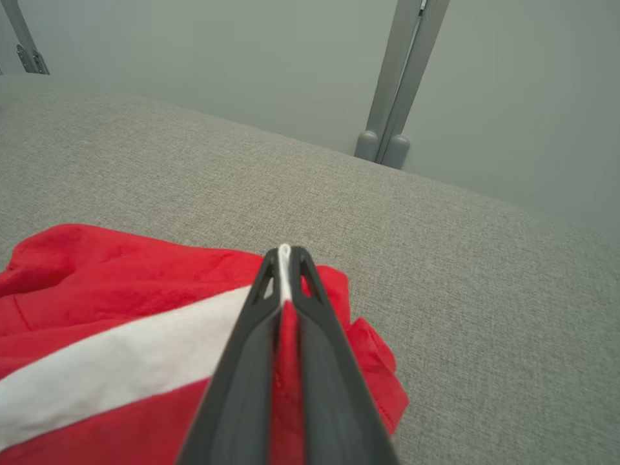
Find the distance between the spot at pixel (x=460, y=268) and the camera. Report lengths in centimeters. Digits only.
Answer: 24.8
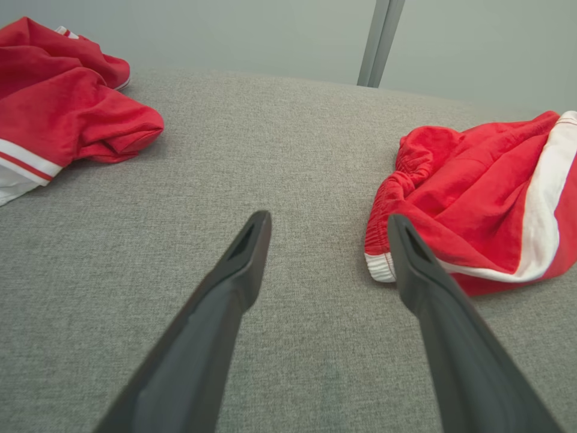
Find the distance between the spot at pixel (x=196, y=71) and the camera. Report lengths in centimeters. Digits only.
Answer: 38.6
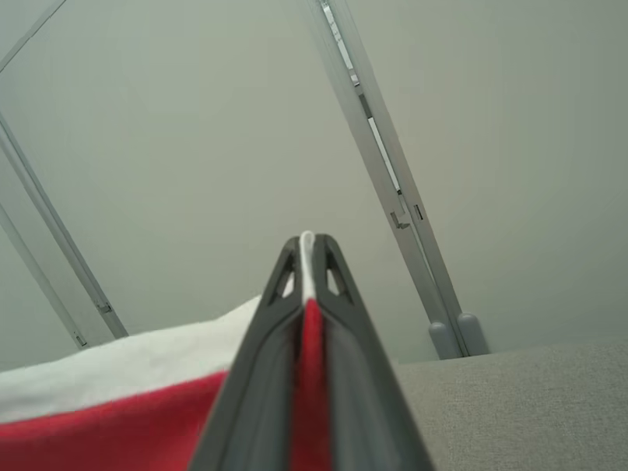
Find the distance between the spot at pixel (x=166, y=251) and the camera. Report lengths in centimeters. Digits only.
Answer: 99.9
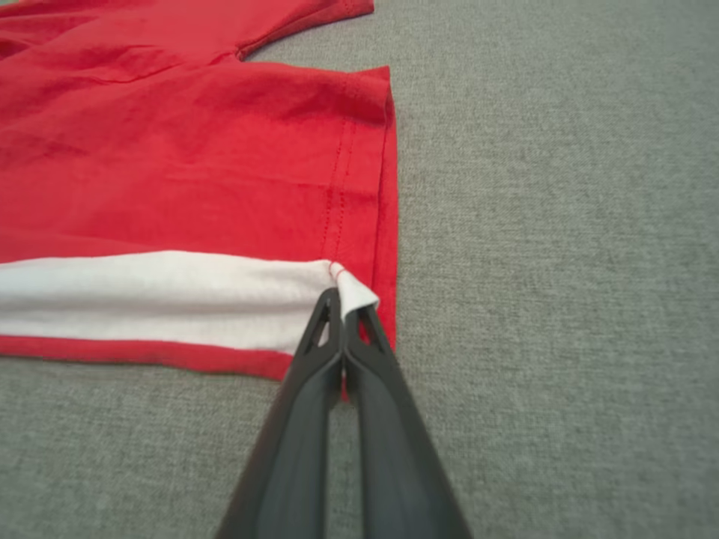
Find the distance between the spot at pixel (x=674, y=180) and the camera. Report lengths in centimeters. Digits only.
Answer: 13.6
